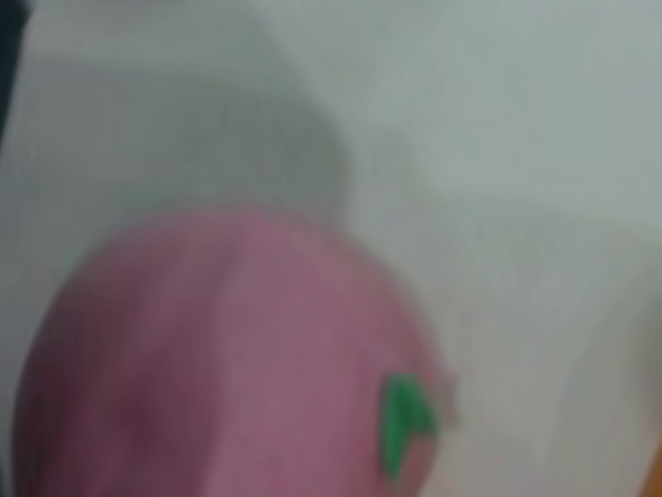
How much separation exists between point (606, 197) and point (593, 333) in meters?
0.025

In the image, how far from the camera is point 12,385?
0.236 meters

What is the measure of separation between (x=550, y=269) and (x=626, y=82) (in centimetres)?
4.0

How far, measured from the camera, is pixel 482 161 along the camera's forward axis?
241mm

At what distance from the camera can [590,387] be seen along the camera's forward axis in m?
0.221

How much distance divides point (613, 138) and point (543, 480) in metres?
0.063

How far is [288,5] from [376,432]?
3.94 inches

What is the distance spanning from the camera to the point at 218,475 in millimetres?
186

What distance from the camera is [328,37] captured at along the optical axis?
10.10 inches

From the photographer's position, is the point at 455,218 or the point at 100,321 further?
the point at 455,218

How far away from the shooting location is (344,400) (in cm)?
19.1

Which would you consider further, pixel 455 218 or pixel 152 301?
pixel 455 218

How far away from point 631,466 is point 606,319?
0.082 feet

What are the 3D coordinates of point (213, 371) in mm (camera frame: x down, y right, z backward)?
(17, -16, -187)

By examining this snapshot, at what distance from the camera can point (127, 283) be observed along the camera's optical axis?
0.196 metres

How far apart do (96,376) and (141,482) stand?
1.6 cm

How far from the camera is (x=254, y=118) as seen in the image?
25.1 centimetres

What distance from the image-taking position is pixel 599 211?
0.234 meters

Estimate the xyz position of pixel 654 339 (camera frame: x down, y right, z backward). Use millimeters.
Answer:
(15, 53, -223)

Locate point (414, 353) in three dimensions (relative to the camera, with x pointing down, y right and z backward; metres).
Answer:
(0.016, 0.013, -0.206)
